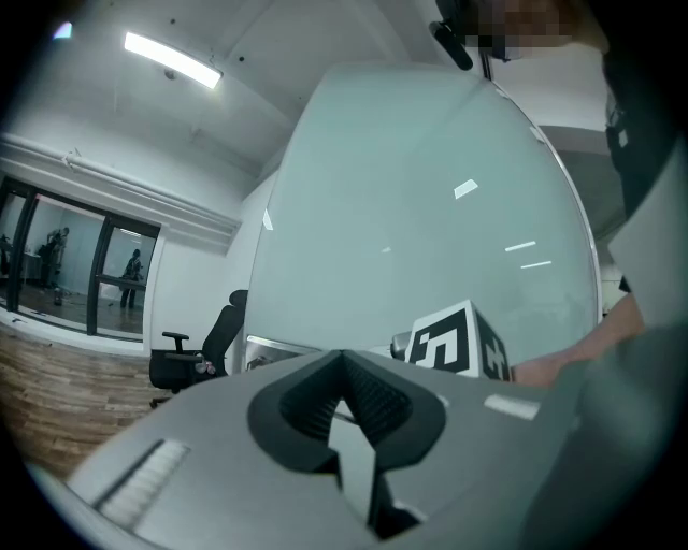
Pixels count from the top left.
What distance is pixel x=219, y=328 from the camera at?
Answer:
It's roughly 1102mm from the lens.
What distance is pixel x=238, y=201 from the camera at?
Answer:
It's roughly 2002mm from the lens.
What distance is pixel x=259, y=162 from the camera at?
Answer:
It's roughly 2144mm from the lens.
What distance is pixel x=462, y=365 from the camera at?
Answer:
It's roughly 70mm from the lens.
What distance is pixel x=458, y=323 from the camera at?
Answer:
It's roughly 96mm from the lens.
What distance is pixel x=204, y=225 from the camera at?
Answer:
It's roughly 1703mm from the lens.
